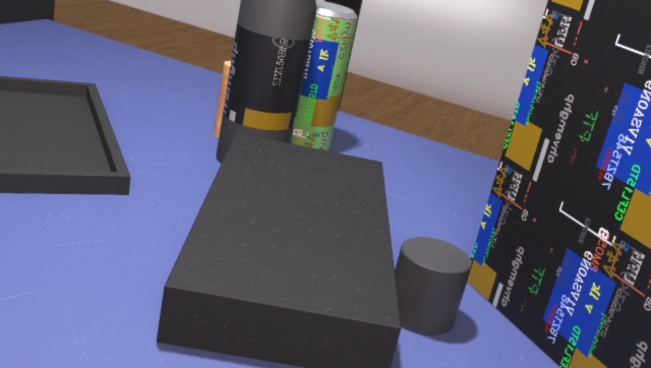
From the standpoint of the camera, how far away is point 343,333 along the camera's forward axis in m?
0.379

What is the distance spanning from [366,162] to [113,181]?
0.192 metres

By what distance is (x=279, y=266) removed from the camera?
0.409 metres

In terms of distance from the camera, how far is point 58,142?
1.921 feet

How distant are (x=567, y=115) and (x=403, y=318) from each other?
15.3cm

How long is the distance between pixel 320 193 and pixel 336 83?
16.4 cm

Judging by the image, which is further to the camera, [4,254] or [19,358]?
[4,254]

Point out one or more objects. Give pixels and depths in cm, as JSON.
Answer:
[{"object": "box", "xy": [289, 262], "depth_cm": 41.6}, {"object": "cylinder", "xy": [430, 284], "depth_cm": 42.5}]

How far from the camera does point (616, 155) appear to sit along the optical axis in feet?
1.294

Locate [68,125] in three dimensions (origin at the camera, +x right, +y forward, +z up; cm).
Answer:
(-21.1, 62.2, 4.8)

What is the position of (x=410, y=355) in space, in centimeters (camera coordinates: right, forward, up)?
(4.8, 41.6, -9.6)

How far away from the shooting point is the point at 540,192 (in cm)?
44.6

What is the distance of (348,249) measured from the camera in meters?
0.444

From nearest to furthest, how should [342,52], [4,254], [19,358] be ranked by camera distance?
1. [19,358]
2. [4,254]
3. [342,52]

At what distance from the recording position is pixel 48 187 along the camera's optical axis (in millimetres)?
509

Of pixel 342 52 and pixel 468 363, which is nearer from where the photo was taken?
pixel 468 363

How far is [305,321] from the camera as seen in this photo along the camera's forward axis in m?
0.377

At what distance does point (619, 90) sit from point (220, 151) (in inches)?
13.20
